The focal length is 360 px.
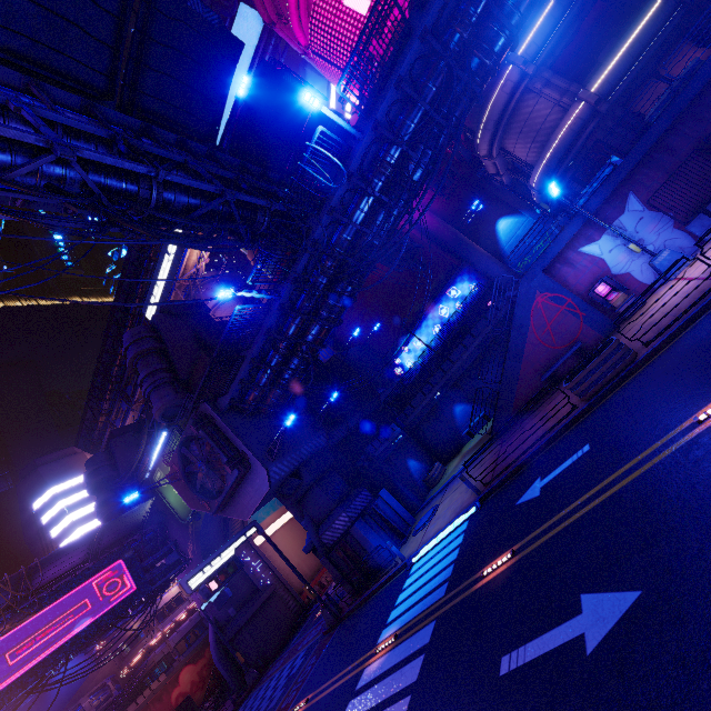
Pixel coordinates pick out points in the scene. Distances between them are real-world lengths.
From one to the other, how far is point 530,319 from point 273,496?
690 inches

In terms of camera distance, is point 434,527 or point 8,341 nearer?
point 434,527

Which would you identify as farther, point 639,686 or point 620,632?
point 620,632

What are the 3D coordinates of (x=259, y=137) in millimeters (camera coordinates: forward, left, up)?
(18188, 4916, 11168)

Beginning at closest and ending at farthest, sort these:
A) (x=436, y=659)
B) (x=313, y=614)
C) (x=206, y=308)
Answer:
(x=436, y=659)
(x=313, y=614)
(x=206, y=308)

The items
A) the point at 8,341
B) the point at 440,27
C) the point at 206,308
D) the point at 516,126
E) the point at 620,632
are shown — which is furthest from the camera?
the point at 8,341

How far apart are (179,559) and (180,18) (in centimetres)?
3777

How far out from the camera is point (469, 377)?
26.3 m

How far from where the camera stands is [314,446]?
73.8 feet

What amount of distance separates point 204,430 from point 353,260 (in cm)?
1187

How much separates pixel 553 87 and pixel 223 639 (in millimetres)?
45267

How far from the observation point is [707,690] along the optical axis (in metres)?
3.62

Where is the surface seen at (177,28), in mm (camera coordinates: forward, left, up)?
(12734, 6387, 11720)

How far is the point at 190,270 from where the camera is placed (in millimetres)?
48375

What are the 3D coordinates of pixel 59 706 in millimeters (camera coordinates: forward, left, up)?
(42344, 35264, -41748)

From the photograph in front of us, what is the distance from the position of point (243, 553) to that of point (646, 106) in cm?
4505

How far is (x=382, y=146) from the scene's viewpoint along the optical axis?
48.3ft

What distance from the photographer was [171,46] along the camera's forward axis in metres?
13.0

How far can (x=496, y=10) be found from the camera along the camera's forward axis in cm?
1227

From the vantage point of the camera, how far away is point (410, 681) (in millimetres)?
8609

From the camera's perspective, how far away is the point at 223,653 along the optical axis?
30.8 meters

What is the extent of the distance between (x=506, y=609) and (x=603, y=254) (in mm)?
15587

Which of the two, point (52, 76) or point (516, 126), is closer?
point (52, 76)
